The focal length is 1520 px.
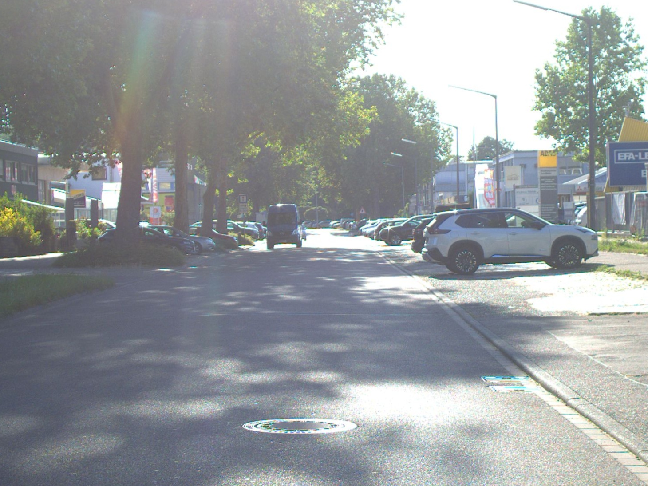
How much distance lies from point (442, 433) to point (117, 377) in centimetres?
536

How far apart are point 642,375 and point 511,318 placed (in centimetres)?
786

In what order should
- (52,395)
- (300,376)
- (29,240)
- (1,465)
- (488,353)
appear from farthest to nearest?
(29,240)
(488,353)
(300,376)
(52,395)
(1,465)

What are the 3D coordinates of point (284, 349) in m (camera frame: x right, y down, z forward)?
(-0.48, 1.28, 18.35)

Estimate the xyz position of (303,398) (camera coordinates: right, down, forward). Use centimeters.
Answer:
(-18, 137, 1353)

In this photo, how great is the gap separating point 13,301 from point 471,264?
16.9 meters

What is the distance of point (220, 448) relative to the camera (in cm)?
1049

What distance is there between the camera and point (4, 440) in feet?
36.3

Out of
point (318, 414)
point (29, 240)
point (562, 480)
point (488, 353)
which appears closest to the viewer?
point (562, 480)

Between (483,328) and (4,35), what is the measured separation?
1611 centimetres

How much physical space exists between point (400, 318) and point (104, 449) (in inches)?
521

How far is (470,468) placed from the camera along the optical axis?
965cm

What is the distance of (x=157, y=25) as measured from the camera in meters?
53.1

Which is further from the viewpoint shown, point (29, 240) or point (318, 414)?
point (29, 240)

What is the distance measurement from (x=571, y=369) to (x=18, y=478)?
24.7ft

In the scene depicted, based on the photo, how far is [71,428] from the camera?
38.4 feet

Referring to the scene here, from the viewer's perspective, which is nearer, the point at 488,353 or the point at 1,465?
the point at 1,465

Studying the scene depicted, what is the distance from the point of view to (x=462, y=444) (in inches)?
428

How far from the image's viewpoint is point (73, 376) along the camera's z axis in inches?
630

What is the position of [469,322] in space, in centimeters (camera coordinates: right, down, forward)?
(220, 119, 2288)

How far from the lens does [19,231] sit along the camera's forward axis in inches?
2849

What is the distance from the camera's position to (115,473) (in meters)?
9.43

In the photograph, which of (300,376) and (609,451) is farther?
(300,376)
